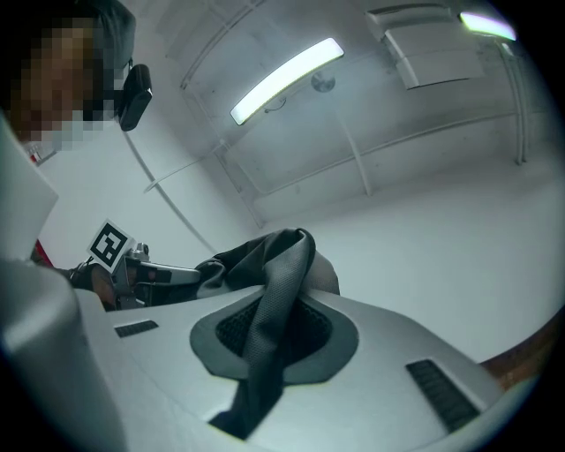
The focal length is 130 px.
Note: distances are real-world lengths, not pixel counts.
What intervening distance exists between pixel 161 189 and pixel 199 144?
0.913 meters

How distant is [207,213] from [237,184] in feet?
2.392

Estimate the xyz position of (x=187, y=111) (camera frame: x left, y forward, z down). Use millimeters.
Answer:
(1452, 1487, -1753)

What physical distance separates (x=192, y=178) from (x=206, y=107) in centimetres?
117.4

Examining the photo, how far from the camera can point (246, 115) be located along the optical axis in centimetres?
110.8

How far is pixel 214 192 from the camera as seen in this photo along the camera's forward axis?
179.6 cm

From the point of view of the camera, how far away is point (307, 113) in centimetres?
123.4

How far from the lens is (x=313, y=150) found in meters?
1.482

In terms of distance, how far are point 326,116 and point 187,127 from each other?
191.5cm

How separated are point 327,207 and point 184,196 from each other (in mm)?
1825

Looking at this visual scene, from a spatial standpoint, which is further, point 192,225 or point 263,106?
point 192,225

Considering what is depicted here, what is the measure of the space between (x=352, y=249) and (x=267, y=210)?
4.990ft

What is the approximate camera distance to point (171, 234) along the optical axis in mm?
1260

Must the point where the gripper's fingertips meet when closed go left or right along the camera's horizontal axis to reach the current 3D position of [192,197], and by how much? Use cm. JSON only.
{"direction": "left", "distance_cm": 110.2}

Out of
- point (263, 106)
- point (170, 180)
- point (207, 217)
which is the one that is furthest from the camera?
point (207, 217)

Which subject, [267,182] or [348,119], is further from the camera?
[267,182]

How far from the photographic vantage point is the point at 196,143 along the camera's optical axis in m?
1.616

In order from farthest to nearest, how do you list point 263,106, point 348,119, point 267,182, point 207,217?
1. point 267,182
2. point 207,217
3. point 348,119
4. point 263,106

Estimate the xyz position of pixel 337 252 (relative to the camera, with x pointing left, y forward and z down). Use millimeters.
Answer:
(-504, 1094, 256)

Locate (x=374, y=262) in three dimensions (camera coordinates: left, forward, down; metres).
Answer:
(-0.690, 0.830, 0.291)

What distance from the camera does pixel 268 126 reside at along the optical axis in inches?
57.39

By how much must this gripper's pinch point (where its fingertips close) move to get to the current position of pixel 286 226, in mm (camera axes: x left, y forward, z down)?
(-103, 1775, 1)

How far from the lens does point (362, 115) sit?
1050 millimetres

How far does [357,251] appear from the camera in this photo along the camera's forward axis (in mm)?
984

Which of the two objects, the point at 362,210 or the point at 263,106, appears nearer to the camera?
the point at 263,106

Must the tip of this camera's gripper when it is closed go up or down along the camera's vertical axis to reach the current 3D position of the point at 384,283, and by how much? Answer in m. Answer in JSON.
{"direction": "down", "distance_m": 0.341}

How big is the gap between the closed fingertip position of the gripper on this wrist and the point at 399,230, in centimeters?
123.5
